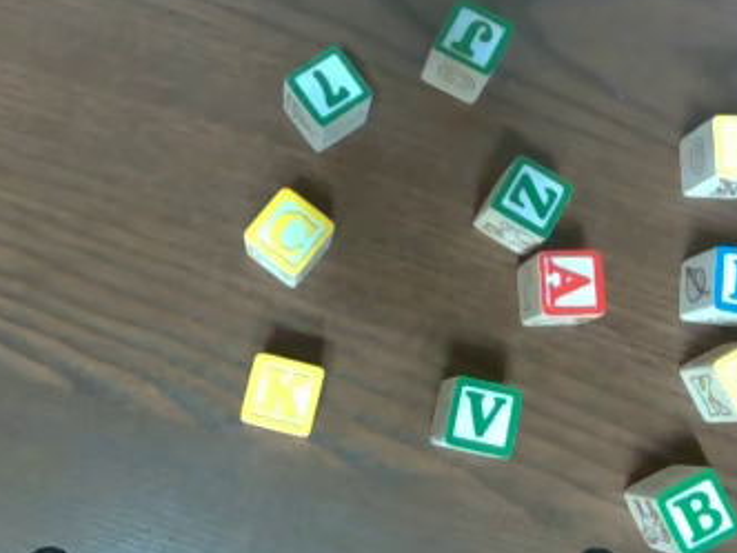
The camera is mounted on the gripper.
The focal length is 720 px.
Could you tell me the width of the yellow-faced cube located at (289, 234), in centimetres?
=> I'd estimate 3.2 centimetres.
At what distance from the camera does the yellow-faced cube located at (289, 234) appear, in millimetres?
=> Roughly 316 millimetres.
